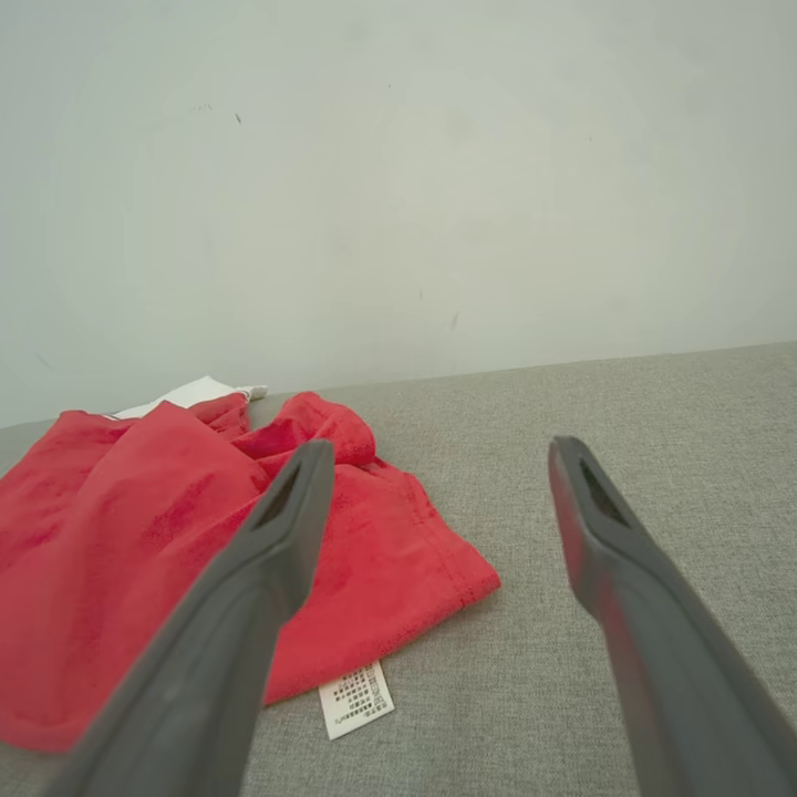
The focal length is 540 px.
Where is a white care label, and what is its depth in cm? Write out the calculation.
Position in the image: (358, 693)
Opposite edges: (324, 714), (386, 686)
Size in pixels = √((386 - 324)² + (714 - 686)²) = 68 px
Physical size ≈ 2.6 cm
Depth = focal length · physical size / size in pixels = 540 · 2.6 / 68 = 20.6 cm
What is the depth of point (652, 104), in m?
0.498
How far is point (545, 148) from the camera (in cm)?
52.9
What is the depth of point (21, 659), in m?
0.229
